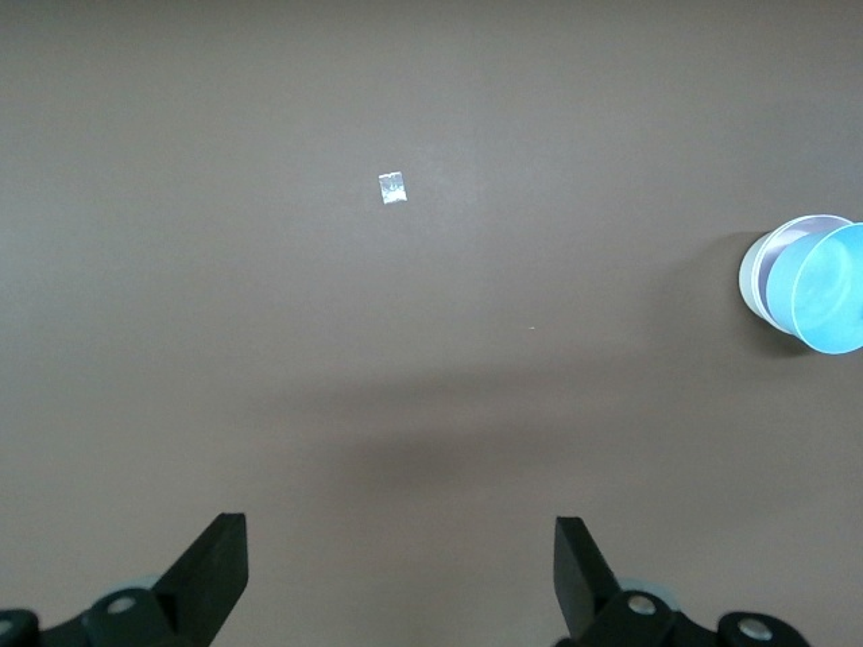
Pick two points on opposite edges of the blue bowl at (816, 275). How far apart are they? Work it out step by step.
True size ≈ 10.6 cm
Opposite edges: (814, 233), (814, 349)
Size in the image = 349 - 233 = 116 px
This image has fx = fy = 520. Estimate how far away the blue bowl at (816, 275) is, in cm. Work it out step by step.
Distance from the camera = focal length · true size / size in the image = 520 · 10.6 / 116 = 47.5 cm
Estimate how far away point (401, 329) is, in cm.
56.1
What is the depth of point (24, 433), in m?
0.576
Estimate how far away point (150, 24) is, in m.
0.527
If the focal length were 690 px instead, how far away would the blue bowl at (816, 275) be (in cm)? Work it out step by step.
Distance from the camera = focal length · true size / size in the image = 690 · 10.6 / 116 = 63.1 cm
